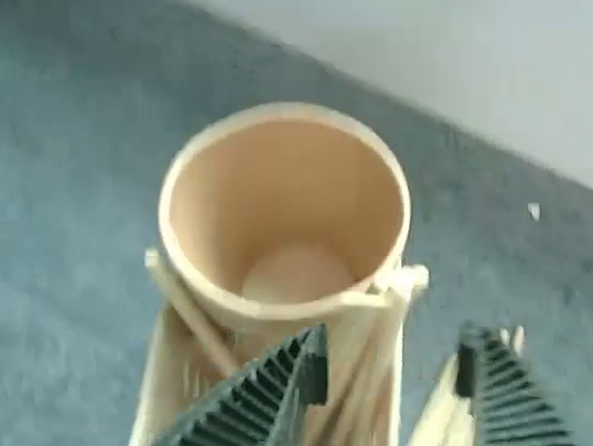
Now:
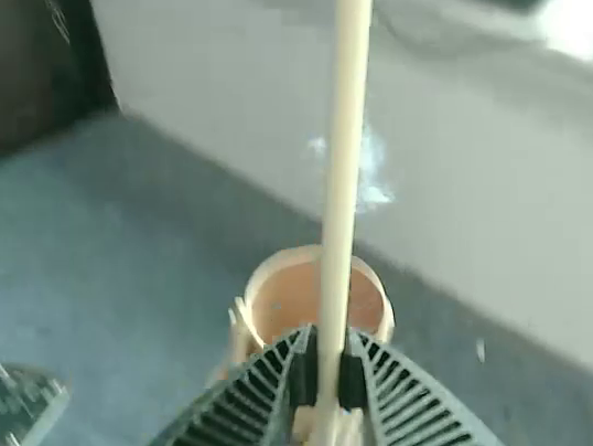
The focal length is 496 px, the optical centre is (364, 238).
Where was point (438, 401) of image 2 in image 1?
on the gripper
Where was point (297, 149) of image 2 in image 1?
out of view
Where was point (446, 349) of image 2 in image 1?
[487, 208]
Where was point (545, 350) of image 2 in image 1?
out of view
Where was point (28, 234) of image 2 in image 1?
out of view
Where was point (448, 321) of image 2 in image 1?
[487, 173]
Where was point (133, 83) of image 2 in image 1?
out of view
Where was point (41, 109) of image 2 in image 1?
out of view
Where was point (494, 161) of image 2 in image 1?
out of view
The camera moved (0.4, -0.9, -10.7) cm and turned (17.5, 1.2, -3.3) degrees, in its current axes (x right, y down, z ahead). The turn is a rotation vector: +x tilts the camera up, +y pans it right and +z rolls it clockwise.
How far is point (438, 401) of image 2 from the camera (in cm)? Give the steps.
Same point in image 1: it moves with the camera, so can't triangulate
Depth: about 9.6 cm
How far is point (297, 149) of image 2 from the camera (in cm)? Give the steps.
Same point in image 1: out of view, so can't triangulate
Depth: about 52.7 cm
